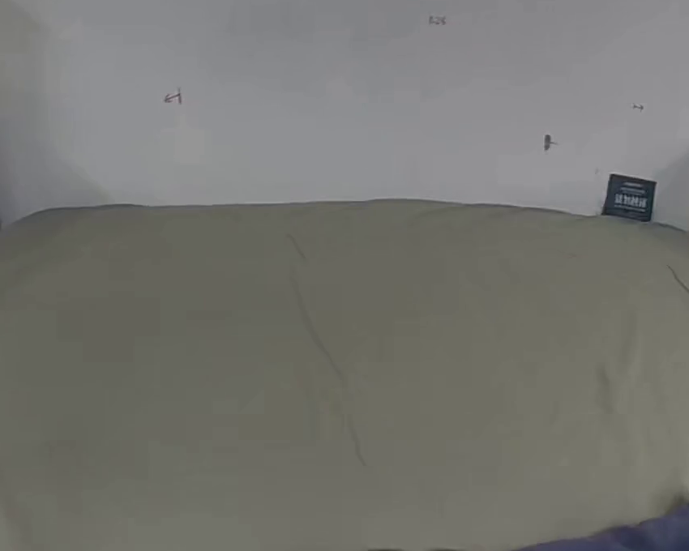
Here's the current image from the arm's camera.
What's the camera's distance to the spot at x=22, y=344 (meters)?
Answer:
About 0.520 meters
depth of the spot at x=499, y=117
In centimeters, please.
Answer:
About 113.4 centimeters
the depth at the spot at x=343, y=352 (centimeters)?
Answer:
About 49.7 centimeters
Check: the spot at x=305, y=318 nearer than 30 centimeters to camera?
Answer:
No
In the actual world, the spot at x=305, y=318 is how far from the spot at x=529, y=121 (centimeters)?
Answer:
About 90.9 centimeters
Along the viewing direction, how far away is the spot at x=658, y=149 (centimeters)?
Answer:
About 114.8 centimeters
